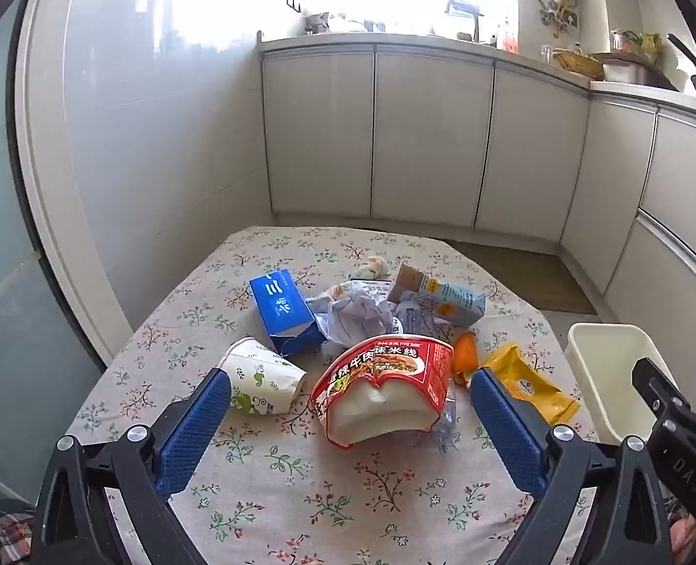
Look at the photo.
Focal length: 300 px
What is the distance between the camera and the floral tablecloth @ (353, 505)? Roughly 7.7 in.
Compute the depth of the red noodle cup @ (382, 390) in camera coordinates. Roughly 8.0 in.
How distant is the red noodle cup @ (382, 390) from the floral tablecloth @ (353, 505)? Roughly 4.3 in.
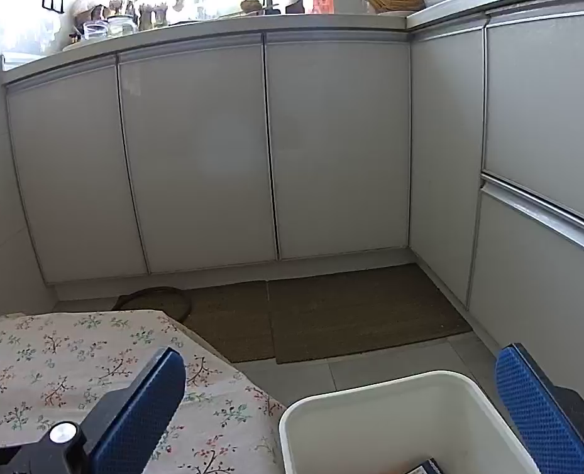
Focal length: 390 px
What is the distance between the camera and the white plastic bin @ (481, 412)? Roughly 13.6 in.
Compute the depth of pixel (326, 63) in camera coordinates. Roughly 37.0 in.
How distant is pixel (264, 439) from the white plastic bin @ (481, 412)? Roughly 9.0 in.
